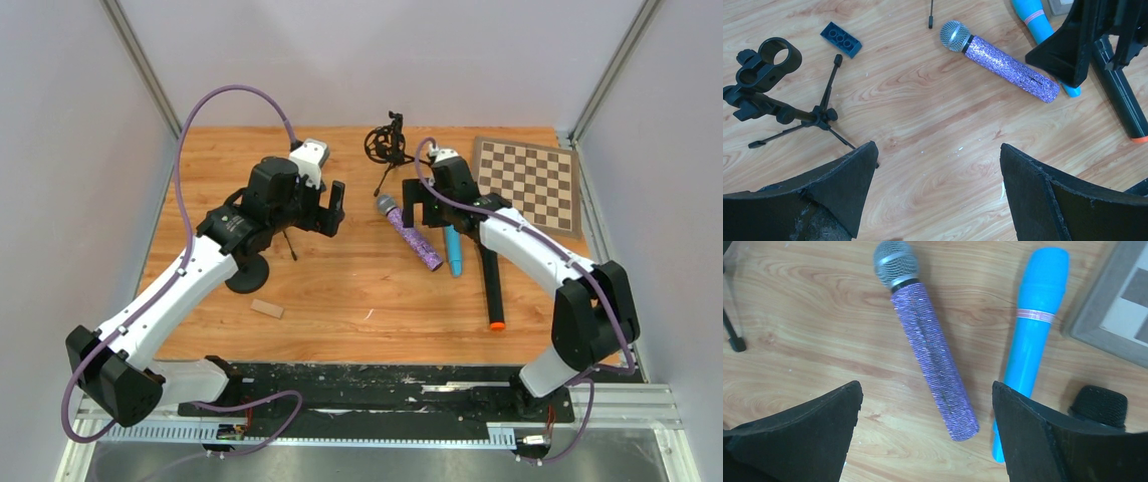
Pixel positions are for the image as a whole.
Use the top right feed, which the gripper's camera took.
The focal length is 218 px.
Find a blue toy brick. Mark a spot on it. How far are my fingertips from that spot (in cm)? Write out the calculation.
Where the fingertips would meet: pixel (937, 148), depth ≈ 14.9 cm
Blue toy brick: pixel (842, 38), depth ≈ 39.1 cm
Forward = object depth - fingertip depth = 39.1 - 14.9 = 24.2 cm
Right of the fingertips ≈ -17.5 cm
Down from the fingertips ≈ -17.0 cm
Total distance = √(forward² + right² + down²) = √(24.2² + (-17.5)² + (-17.0)²) = 34.4 cm
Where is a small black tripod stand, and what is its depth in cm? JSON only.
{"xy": [768, 66], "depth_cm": 19.6}
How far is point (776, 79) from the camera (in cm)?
20.8
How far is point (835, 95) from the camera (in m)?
0.390
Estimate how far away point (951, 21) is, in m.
0.379
